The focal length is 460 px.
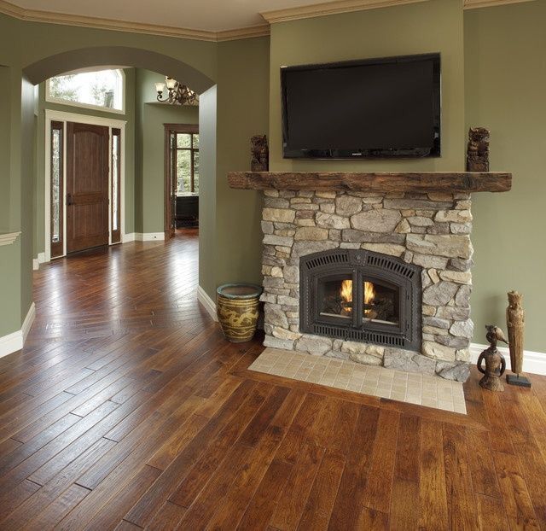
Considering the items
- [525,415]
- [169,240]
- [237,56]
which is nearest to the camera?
[525,415]

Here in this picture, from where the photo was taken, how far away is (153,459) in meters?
2.37

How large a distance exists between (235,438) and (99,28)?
3513 millimetres

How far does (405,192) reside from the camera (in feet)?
10.8

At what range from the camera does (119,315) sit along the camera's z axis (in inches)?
186

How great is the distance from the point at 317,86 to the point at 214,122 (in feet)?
4.28

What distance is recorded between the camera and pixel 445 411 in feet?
9.55

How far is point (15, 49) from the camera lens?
3.67 m

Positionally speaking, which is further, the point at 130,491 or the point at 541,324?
the point at 541,324

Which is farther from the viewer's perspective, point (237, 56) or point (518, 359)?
point (237, 56)

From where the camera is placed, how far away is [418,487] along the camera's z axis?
218 cm

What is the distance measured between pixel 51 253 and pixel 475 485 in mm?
7070

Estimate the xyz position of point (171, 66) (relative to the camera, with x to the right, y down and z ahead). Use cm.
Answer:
(-96, -187, 434)

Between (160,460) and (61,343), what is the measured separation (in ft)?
6.67

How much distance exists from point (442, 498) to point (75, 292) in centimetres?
473

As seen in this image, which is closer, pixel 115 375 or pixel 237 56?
pixel 115 375

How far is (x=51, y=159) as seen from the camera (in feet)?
24.2

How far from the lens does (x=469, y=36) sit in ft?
11.2

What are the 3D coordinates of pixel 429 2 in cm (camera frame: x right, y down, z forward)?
(110, -184, 325)

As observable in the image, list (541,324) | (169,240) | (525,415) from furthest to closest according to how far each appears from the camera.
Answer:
1. (169,240)
2. (541,324)
3. (525,415)

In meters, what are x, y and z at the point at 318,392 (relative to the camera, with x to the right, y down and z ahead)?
(0.31, 0.86, 3.14)

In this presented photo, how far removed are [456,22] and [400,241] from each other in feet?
5.10

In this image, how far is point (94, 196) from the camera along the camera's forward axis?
840 cm
